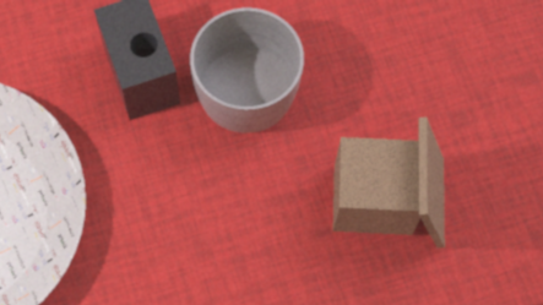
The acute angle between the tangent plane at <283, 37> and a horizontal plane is 87 degrees.
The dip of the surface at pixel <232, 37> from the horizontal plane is 83 degrees.
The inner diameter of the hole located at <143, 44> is 1.0 inches.
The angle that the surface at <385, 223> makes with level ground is 90 degrees.
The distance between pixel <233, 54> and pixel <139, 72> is 4.7 inches.
